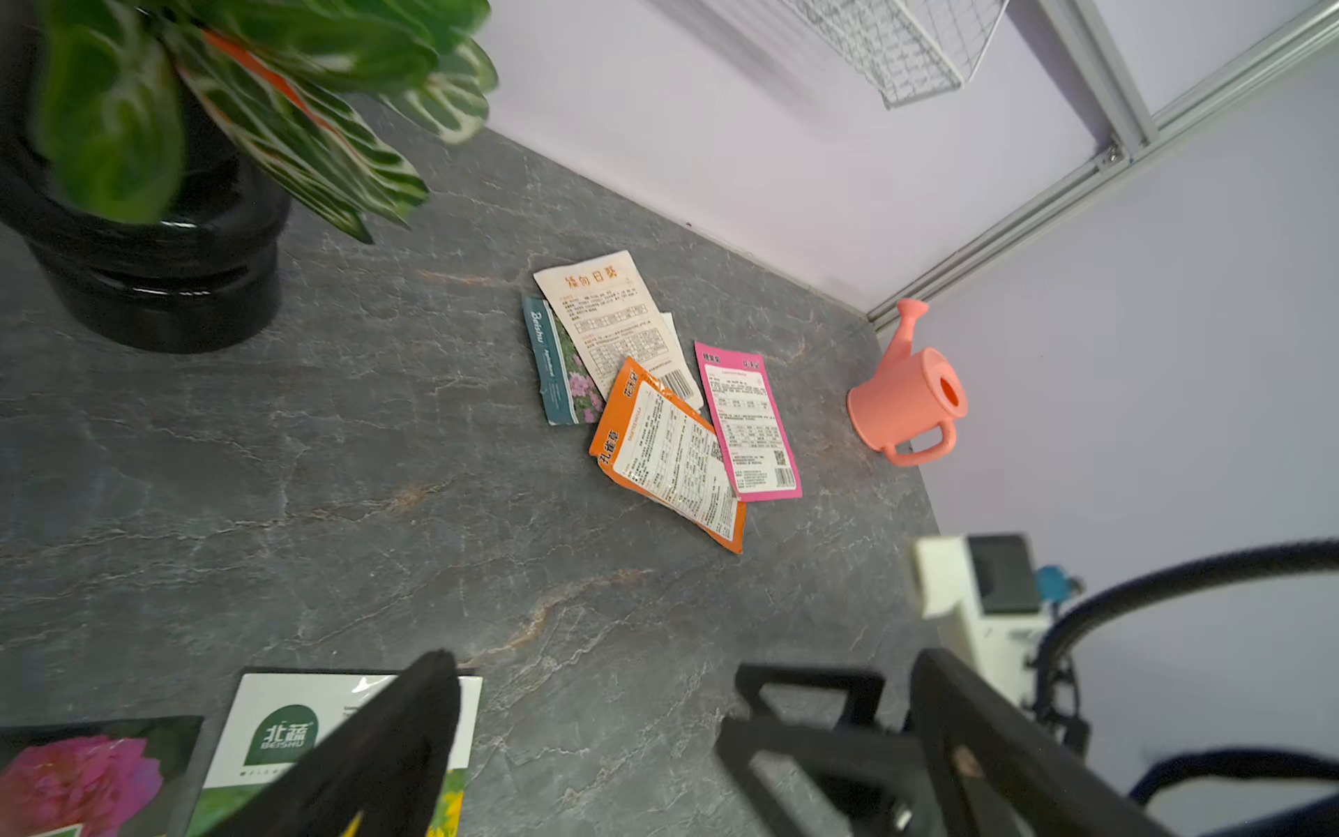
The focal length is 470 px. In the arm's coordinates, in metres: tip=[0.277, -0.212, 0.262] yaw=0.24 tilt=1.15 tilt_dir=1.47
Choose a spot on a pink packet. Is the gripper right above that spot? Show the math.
Pink packet: at (755, 446)
Spot straight below the gripper: (413, 716)
Gap right in the image ≈ 0.278 m
Gap up in the image ≈ 0.242 m
Image right, in the arm's axes = (cos(yaw), sin(yaw)) = (cos(0.24), sin(0.24)) = (0.971, 0.238)
Image up, in the arm's axes = (-sin(yaw), cos(yaw)) = (-0.238, 0.971)
Move = gap right × image right + gap up × image up = 0.278 × (0.971, 0.238) + 0.242 × (-0.238, 0.971) = (0.212, 0.301) m
Goal = tip + move = (0.277, -0.212) + (0.212, 0.301) = (0.489, 0.089) m
Distance to move = √(0.212² + 0.301²) = 0.368 m
Lined up (within 0.02 m)? 0.368 ≥ 0.02, so no
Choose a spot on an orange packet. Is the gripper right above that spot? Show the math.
Orange packet: at (657, 448)
Spot straight below the gripper: (413, 716)
Gap right in the image ≈ 0.148 m
Gap up in the image ≈ 0.196 m
Image right, in the arm's axes = (cos(yaw), sin(yaw)) = (cos(0.24), sin(0.24)) = (0.971, 0.238)
Image up, in the arm's axes = (-sin(yaw), cos(yaw)) = (-0.238, 0.971)
Move = gap right × image right + gap up × image up = 0.148 × (0.971, 0.238) + 0.196 × (-0.238, 0.971) = (0.097, 0.226) m
Goal = tip + move = (0.277, -0.212) + (0.097, 0.226) = (0.374, 0.014) m
Distance to move = √(0.097² + 0.226²) = 0.246 m
Lined up (within 0.02 m)? 0.246 ≥ 0.02, so no
